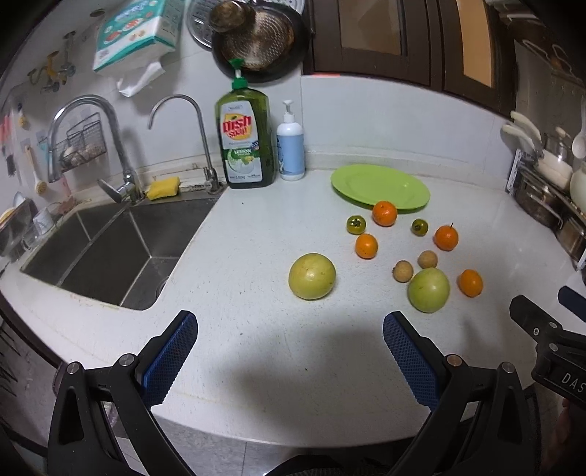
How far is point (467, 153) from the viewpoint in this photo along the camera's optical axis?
47.0 cm

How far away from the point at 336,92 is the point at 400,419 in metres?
0.602

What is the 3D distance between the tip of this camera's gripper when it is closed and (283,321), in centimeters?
10.7

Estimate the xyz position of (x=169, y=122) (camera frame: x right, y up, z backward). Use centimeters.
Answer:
(-34.2, 35.6, -49.4)

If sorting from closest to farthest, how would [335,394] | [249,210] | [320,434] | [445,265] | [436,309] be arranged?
[320,434], [335,394], [436,309], [445,265], [249,210]

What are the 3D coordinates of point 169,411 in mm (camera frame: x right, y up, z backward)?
(-114, -152, -147)

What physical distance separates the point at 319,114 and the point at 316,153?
4.04 inches

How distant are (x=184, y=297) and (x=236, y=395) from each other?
0.143m

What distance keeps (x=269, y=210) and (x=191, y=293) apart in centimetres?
21.1

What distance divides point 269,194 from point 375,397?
0.404 m

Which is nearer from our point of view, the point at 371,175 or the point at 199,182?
the point at 371,175

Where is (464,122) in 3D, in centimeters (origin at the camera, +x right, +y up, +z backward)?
(49.0, 35.5, -41.2)

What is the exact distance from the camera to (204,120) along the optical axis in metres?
0.492

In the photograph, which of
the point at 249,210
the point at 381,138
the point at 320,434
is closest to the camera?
the point at 320,434

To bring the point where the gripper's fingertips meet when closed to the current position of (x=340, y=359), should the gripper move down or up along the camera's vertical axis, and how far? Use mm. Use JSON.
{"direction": "down", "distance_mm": 69}

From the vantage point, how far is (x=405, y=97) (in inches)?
16.26

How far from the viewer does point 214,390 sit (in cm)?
16.9

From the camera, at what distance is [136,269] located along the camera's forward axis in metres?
0.577

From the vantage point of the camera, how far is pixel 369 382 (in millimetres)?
169

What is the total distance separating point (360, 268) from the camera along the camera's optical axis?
282 millimetres

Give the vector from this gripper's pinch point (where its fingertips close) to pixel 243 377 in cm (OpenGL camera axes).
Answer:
(-4.3, -8.4, -5.0)

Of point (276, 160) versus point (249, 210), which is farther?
point (276, 160)

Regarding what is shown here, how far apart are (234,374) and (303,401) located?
0.222 feet

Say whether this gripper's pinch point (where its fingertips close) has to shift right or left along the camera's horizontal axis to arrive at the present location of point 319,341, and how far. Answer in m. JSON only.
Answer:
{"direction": "right", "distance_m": 0.029}

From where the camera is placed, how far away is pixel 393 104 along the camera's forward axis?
1.421ft

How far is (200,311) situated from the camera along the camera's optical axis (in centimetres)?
24.1

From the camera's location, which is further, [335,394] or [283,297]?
[283,297]
